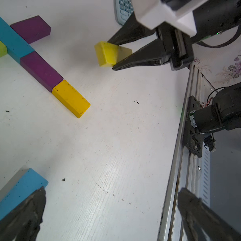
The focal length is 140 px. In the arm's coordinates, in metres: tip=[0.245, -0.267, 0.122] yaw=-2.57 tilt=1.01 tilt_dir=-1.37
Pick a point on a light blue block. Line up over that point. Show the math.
Light blue block: at (8, 206)
Spot straight below the gripper: (70, 191)
Gap right in the image ≈ -0.066 m
Gap up in the image ≈ -0.011 m
Image right, in the arm's axes = (cos(yaw), sin(yaw)) = (cos(-2.57), sin(-2.57)) = (-0.841, -0.541)
Image up, in the arm's axes = (-sin(yaw), cos(yaw)) = (0.541, -0.841)
Move = gap right * image right + gap up * image up = -0.066 * (-0.841, -0.541) + (-0.011) * (0.541, -0.841) = (0.050, 0.045) m
Goal = tip + move = (0.245, -0.267) + (0.050, 0.045) = (0.295, -0.222) m
Length of the move = sqrt(0.050^2 + 0.045^2) = 0.067 m
Lined up already (within 0.02 m)? 0.067 >= 0.02, so no
